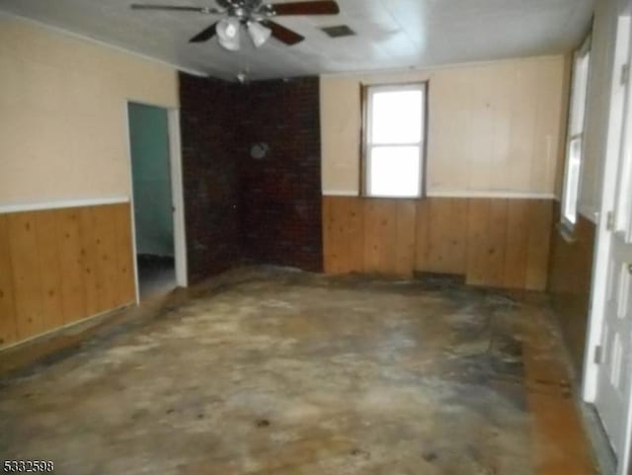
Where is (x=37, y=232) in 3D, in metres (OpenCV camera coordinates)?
(-2.28, -0.04, 3.65)

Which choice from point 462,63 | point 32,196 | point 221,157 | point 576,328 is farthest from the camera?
point 221,157

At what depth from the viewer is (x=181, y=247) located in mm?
5324

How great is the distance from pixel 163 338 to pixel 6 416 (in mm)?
1265

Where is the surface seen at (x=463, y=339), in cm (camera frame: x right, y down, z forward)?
(117, 81, 355)

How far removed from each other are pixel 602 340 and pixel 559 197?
2.35 m

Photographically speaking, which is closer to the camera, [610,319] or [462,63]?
[610,319]

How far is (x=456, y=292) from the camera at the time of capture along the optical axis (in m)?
4.89

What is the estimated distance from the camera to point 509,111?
16.0ft

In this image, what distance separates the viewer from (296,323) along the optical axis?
3.98m

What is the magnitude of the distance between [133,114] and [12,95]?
3021 mm

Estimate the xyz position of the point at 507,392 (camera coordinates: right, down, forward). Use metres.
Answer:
(1.16, 0.94, 2.72)

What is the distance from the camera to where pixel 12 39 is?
11.0ft

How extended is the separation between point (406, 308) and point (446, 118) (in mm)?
2304

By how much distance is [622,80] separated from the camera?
2256 millimetres

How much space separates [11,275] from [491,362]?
11.9 feet

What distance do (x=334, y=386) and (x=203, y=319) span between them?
5.70ft

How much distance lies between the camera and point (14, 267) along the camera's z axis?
3475 millimetres

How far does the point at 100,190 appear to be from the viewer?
4.20 meters

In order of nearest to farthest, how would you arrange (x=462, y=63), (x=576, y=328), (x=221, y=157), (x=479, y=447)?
1. (x=479, y=447)
2. (x=576, y=328)
3. (x=462, y=63)
4. (x=221, y=157)

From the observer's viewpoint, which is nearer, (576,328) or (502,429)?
(502,429)

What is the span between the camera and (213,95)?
5633 millimetres

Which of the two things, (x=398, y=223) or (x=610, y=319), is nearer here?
(x=610, y=319)
